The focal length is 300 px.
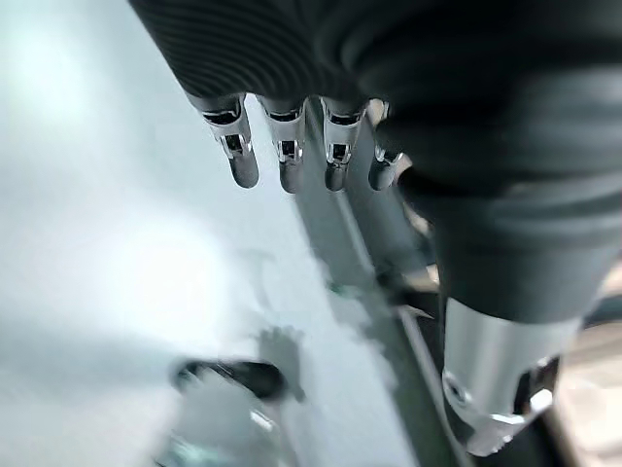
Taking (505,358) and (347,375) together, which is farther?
(347,375)

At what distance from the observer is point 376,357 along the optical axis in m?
0.647

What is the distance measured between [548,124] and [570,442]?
334mm

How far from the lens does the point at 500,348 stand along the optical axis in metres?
0.065

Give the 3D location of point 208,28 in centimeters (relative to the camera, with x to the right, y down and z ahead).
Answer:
(-2.3, -4.7, 6.4)

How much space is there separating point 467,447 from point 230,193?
656 mm

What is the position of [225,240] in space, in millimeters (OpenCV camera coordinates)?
(-190, -23, 641)

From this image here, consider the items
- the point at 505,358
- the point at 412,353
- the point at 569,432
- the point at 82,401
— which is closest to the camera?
the point at 505,358

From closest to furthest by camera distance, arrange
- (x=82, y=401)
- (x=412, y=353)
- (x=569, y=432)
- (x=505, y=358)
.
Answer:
(x=505, y=358) → (x=569, y=432) → (x=82, y=401) → (x=412, y=353)

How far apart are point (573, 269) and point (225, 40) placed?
0.082 m

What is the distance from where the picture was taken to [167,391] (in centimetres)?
54.8

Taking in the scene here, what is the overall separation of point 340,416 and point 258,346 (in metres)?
0.215

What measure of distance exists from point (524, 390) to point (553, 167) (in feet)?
0.170

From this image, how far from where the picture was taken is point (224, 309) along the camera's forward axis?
1.985ft

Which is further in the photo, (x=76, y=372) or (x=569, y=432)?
(x=76, y=372)

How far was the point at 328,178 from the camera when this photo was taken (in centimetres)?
19.4

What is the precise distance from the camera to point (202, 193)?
65.8cm

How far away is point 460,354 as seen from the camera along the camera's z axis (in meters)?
0.074

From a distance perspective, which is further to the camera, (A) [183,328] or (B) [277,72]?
(A) [183,328]

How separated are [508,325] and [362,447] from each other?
653 millimetres

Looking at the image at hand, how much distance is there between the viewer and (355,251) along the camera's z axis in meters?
0.700

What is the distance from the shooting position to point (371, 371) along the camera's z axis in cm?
63.8

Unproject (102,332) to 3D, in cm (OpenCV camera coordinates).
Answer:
(-38.4, 14.5, 55.0)
